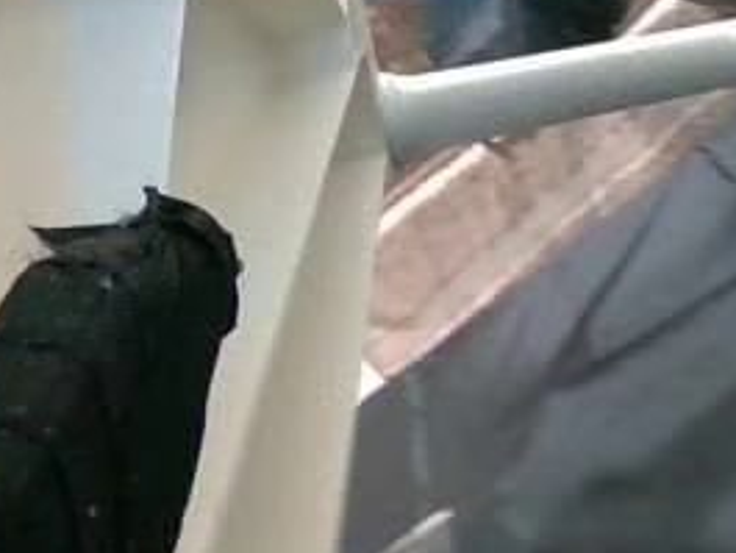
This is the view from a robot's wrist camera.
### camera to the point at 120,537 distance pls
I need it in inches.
I'd say 3.2 in.

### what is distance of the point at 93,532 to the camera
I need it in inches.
It's 3.0 in away.

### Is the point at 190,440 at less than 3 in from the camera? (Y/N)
N

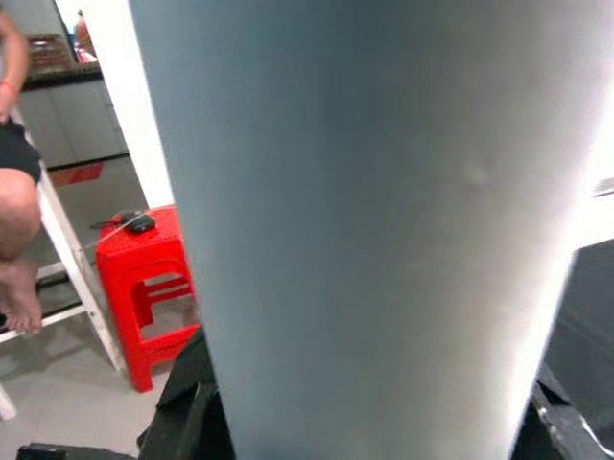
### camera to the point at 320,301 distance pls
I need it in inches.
I'd say 1.9 in.

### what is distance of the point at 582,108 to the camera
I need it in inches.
It's 1.6 in away.

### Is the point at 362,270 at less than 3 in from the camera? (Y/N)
Y

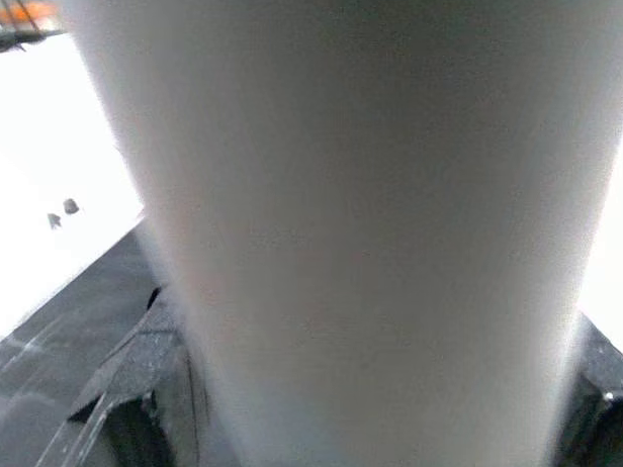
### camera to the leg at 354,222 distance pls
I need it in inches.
I'd say 1.7 in.

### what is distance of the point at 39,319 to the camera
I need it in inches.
It's 11.9 in away.

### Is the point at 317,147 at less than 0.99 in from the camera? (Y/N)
N

